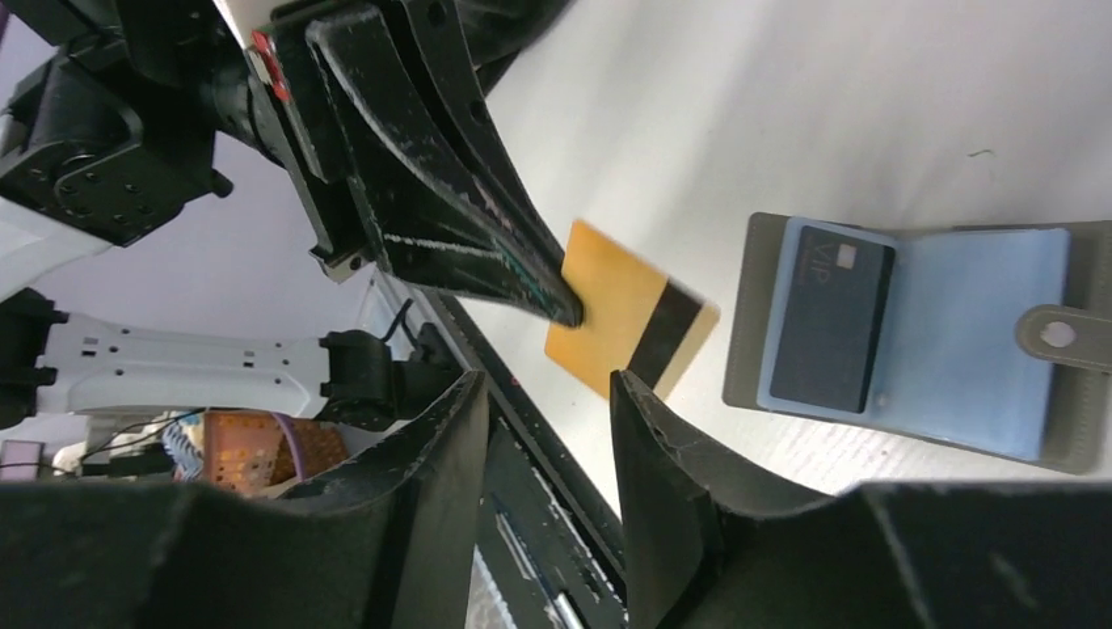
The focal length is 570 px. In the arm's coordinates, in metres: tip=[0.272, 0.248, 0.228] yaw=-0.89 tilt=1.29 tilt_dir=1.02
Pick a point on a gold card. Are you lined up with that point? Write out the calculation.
Gold card: pixel (643, 333)
Going straight down, the gripper lands at: (872, 415)
Error right in the image ≈ -0.006 m
Error up in the image ≈ 0.021 m
Image right, in the arm's axes = (cos(yaw), sin(yaw)) = (cos(-0.89), sin(-0.89)) = (0.629, -0.777)
Image up, in the arm's axes = (-sin(yaw), cos(yaw)) = (0.777, 0.629)
Move = error right × image right + error up × image up = -0.006 × (0.629, -0.777) + 0.021 × (0.777, 0.629) = (0.013, 0.018) m
New position = tip + move = (0.272, 0.248) + (0.013, 0.018) = (0.285, 0.266) m
Length of the move = √(0.013² + 0.018²) = 0.022 m
Lined up (within 0.02 m)? 0.022 ≥ 0.02, so no
